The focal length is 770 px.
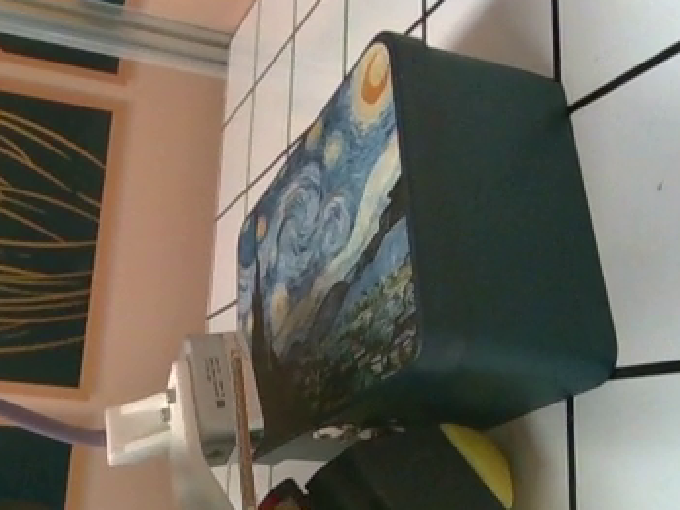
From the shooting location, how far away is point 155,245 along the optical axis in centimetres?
81.4

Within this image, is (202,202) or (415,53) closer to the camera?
(415,53)

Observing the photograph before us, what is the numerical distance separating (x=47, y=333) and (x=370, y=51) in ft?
1.88

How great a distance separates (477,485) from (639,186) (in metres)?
0.11

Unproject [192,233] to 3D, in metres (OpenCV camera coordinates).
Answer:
(-0.162, -0.023, 0.834)

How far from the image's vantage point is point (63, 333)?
0.76 meters

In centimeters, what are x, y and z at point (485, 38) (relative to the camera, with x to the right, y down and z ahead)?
(6.5, -9.8, 36.3)

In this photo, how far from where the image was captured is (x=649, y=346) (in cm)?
25.2

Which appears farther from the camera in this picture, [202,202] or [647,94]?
[202,202]

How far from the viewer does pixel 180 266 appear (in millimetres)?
820

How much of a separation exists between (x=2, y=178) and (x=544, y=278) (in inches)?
26.09

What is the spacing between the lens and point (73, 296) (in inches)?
30.30

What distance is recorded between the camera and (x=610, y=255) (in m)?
0.27

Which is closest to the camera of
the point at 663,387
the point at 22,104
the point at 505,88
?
the point at 663,387

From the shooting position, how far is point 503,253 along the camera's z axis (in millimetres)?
256

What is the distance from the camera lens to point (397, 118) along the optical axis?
263mm

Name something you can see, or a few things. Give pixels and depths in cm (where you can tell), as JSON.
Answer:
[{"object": "key", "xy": [245, 452]}, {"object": "blue swirl-painted box", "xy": [436, 229], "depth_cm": 24.8}]

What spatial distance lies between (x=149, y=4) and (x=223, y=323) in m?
0.37
